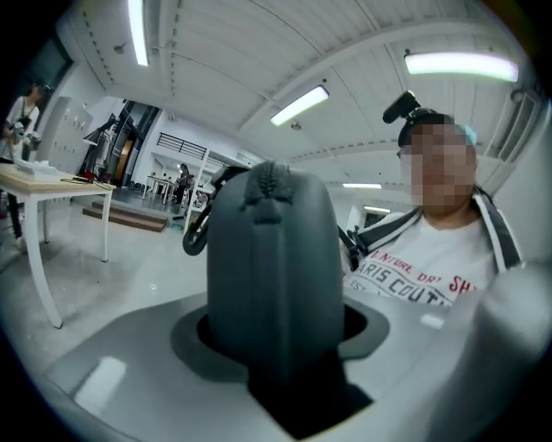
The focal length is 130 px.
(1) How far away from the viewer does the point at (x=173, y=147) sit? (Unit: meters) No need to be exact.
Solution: 3.00 m.
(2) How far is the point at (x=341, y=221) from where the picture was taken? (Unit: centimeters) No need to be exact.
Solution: 427 cm.
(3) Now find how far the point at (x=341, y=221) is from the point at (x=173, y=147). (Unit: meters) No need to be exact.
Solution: 5.97 m.
